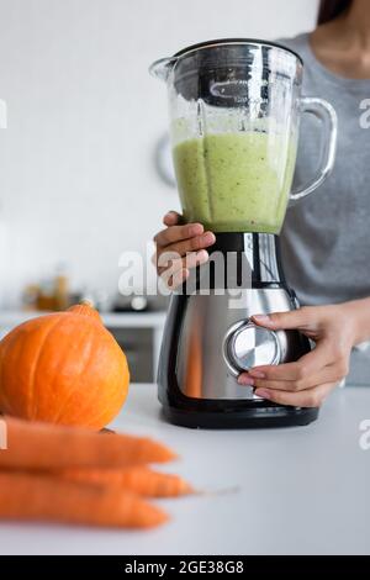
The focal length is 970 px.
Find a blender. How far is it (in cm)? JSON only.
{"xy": [243, 220], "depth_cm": 100.9}
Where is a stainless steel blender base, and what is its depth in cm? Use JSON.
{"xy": [230, 346], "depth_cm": 96.4}
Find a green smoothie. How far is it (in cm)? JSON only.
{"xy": [236, 180], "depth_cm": 101.5}
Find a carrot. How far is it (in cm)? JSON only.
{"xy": [132, 480], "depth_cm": 72.3}
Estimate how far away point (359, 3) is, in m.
1.33
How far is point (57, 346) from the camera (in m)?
0.82
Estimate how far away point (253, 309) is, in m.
0.97
